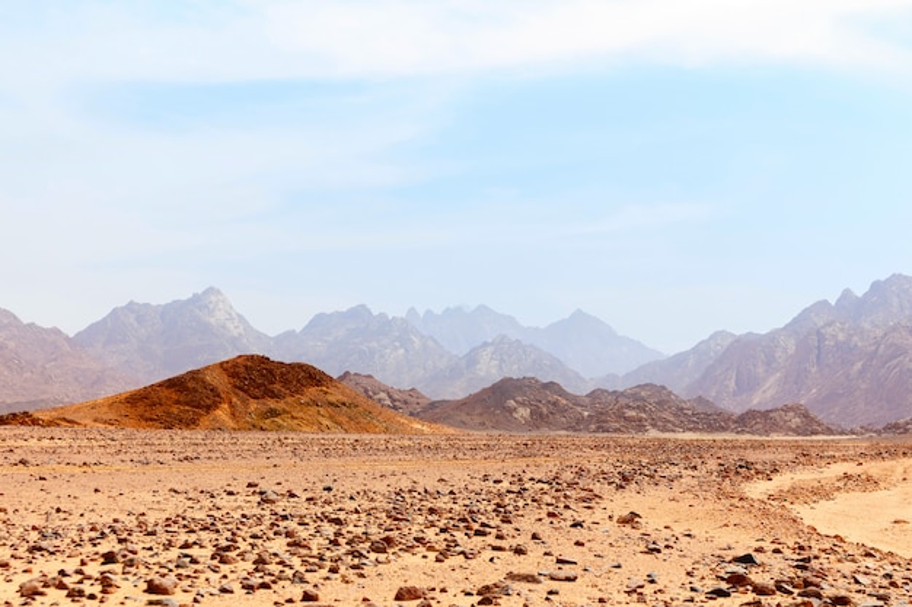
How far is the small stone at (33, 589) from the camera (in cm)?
1112.5
